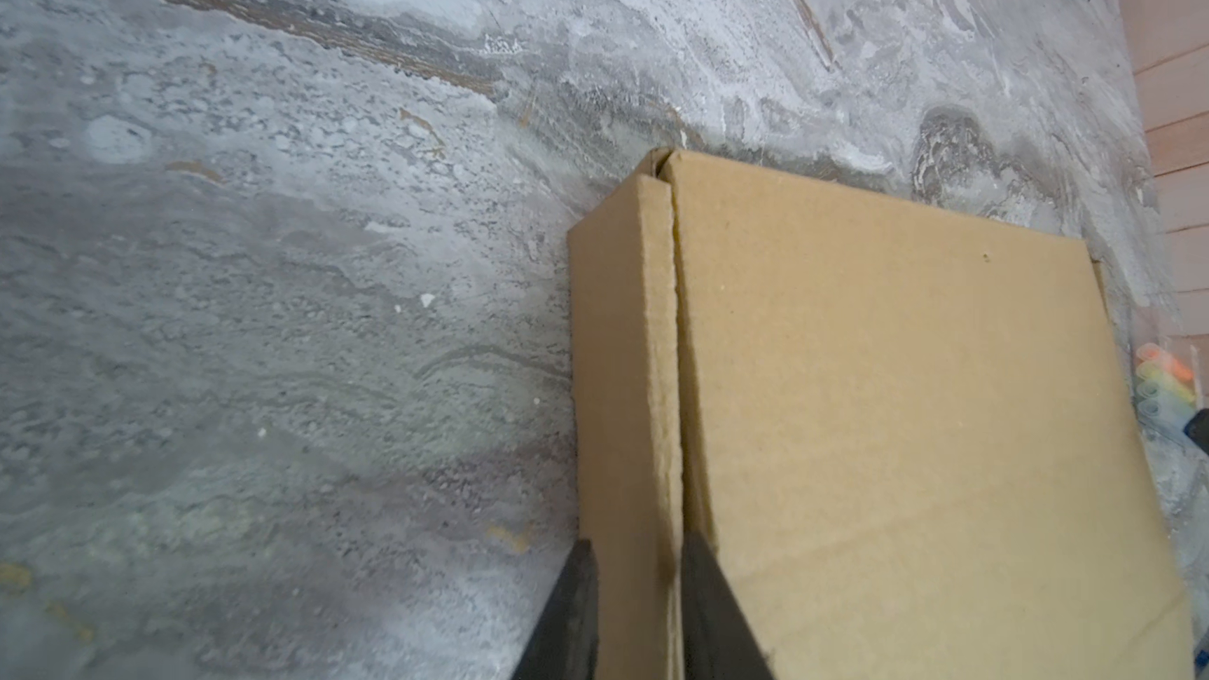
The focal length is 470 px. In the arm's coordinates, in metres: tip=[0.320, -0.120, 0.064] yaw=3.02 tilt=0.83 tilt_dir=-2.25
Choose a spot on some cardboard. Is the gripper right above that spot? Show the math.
Cardboard: at (920, 495)
Spot straight below the gripper: (544, 514)
Gap right in the image ≈ 0.095 m
Gap up in the image ≈ 0.005 m
Image right, in the arm's axes = (cos(yaw), sin(yaw)) = (cos(3.02), sin(3.02)) = (-0.993, 0.121)
Image up, in the arm's axes = (-sin(yaw), cos(yaw)) = (-0.121, -0.993)
Move = gap right × image right + gap up × image up = 0.095 × (-0.993, 0.121) + 0.005 × (-0.121, -0.993) = (-0.095, 0.007) m
New position = tip + move = (0.320, -0.120) + (-0.095, 0.007) = (0.225, -0.113) m
Distance to move = √((-0.095)² + 0.007²) = 0.095 m
Lined up (within 0.02 m)? 0.095 ≥ 0.02, so no
